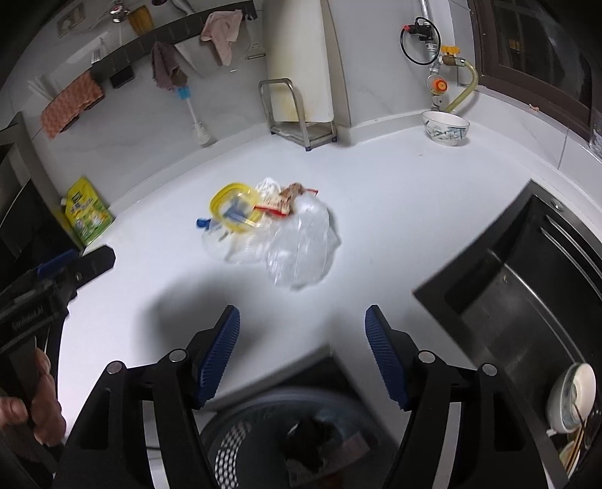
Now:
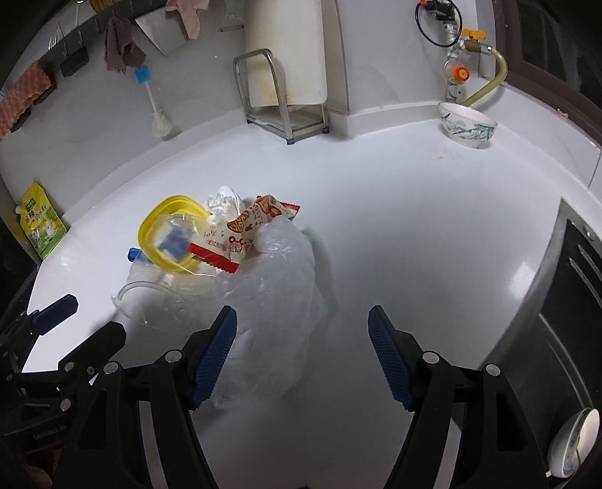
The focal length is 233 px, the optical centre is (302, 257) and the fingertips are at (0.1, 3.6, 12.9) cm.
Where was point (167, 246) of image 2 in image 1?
[229, 215]
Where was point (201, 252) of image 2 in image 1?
[263, 209]
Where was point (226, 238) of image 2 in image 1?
[278, 201]
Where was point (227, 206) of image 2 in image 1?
[272, 188]
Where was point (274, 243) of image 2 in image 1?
[306, 205]
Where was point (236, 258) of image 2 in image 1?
[284, 211]
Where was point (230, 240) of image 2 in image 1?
[281, 202]
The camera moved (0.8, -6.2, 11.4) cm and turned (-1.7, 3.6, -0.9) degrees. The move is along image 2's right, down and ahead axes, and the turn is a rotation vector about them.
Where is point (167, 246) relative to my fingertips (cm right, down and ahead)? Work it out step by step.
Match in image 1: (229, 215)
Lens distortion: too large to triangulate
Estimated depth ≈ 19.6 cm
Right of the camera ≈ -13.0 cm
Down from the camera ≈ -1.0 cm
Offset = (right, down, depth) − fingertips = (-13.0, -1.0, 19.6) − (0.1, 3.6, 12.9) = (-13.1, -4.6, 6.7) cm
Would the fingertips close on that exact spot? no
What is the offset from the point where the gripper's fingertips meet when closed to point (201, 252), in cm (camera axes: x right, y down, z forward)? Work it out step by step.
Match in image 1: (263, 209)
Lens distortion: small
Corrected for the turn = (263, 209) rotated by (1.7, -3.6, 0.9) degrees = (248, 200)
Disparity in y = 200 − 252 = -52 px
Pixels from centre = 200 − 257 = -57 px
Depth = (focal length × move down − pixels from centre × move ahead) / disparity = (233 × (-6.2) − (-57) × 11.4) / (-52) = (-1444.6 − (-649.8)) / (-52) = -794.8 / (-52) = 15.3 cm
Right of the camera ≈ -7.1 cm
Down from the camera ≈ -0.4 cm
Offset = (right, down, depth) − fingertips = (-7.1, -0.4, 15.3) − (0.1, 3.6, 12.9) = (-7.2, -4.0, 2.4) cm
Would the fingertips close on that exact spot? no
